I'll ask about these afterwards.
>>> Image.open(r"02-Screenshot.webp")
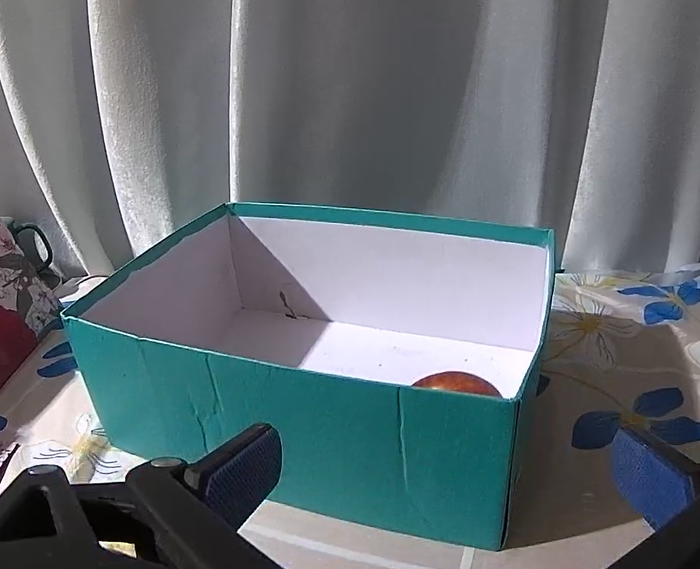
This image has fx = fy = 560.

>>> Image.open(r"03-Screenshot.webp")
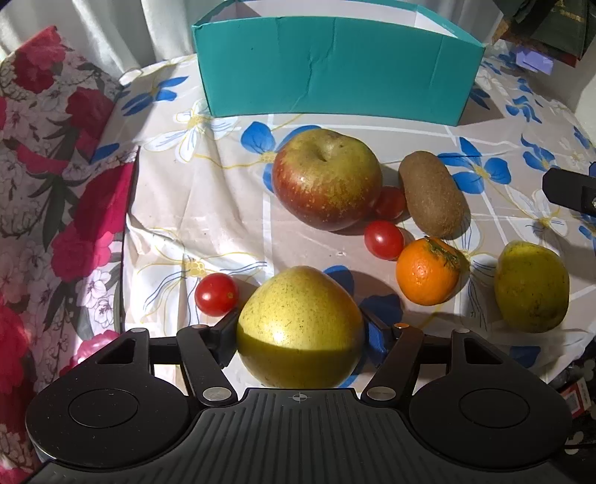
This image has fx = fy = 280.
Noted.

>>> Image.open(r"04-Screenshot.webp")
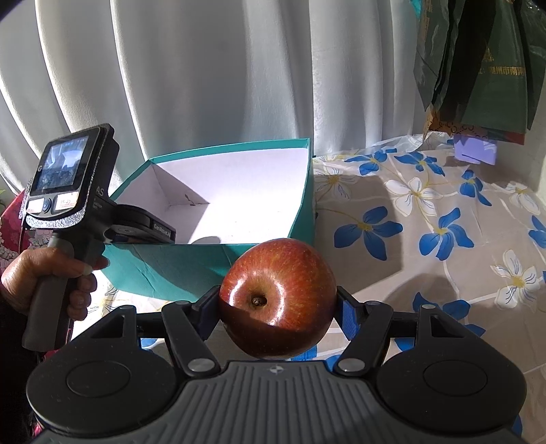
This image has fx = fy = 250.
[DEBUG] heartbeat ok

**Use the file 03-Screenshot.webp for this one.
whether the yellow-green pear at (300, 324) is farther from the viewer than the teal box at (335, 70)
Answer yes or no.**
no

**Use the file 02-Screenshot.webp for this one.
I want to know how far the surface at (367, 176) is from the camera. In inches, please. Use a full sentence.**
Seen from the camera, the surface at (367, 176) lies at a depth of 21.5 inches.

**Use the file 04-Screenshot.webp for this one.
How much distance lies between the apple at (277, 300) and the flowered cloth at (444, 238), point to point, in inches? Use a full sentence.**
In the real scene, the apple at (277, 300) and the flowered cloth at (444, 238) are separated by 11.5 inches, point to point.

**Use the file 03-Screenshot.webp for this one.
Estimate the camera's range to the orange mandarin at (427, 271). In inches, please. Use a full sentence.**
From the lens, the orange mandarin at (427, 271) is about 5.7 inches away.

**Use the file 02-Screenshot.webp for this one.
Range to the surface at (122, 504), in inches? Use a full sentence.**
The camera is separated from the surface at (122, 504) by 3.2 inches.

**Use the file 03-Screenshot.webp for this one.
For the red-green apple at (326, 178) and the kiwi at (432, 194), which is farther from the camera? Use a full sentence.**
Between the kiwi at (432, 194) and the red-green apple at (326, 178), the one that lies farther from the camera is the kiwi.

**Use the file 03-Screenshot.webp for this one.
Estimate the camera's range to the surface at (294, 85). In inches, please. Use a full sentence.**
Looking through the camera, the surface at (294, 85) is about 9.4 inches away.

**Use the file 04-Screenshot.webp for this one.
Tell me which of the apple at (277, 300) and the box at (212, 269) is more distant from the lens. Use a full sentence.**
As for the apple at (277, 300) and the box at (212, 269), the farther away is the box.

